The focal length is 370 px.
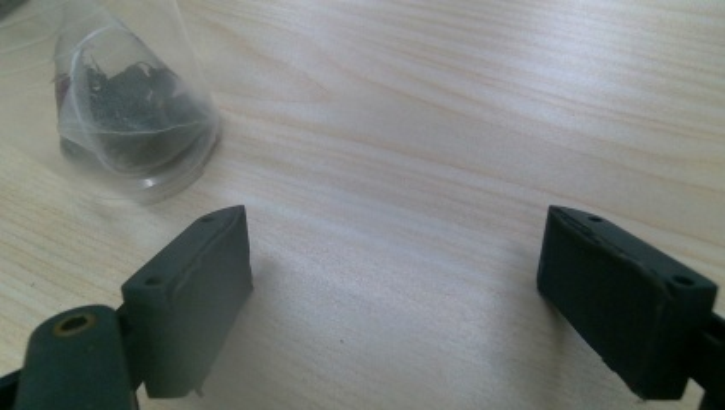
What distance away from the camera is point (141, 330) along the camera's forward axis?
60 mm

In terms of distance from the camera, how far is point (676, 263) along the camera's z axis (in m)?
0.066

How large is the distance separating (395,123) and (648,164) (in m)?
0.089

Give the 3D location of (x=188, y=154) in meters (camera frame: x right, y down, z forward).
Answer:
(-0.060, -0.017, 0.128)

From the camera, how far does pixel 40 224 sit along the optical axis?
11.7 centimetres

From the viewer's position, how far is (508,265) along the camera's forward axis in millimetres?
110

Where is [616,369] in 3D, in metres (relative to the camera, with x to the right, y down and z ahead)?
(0.049, 0.032, 0.071)

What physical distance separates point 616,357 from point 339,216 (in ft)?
0.256

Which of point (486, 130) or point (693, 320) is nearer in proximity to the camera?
point (693, 320)

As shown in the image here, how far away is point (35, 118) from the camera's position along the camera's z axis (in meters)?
0.137

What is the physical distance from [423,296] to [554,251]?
37 millimetres

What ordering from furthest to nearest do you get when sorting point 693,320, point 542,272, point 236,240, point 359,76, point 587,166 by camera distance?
point 359,76, point 587,166, point 542,272, point 236,240, point 693,320

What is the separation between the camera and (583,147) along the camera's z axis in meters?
0.131

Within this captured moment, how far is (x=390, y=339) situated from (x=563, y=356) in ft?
0.152

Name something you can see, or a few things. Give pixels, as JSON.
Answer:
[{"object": "clear plastic cup", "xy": [129, 103]}]

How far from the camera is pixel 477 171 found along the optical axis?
4.97 inches

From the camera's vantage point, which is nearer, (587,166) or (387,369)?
(387,369)

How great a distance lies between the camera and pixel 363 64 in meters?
0.151
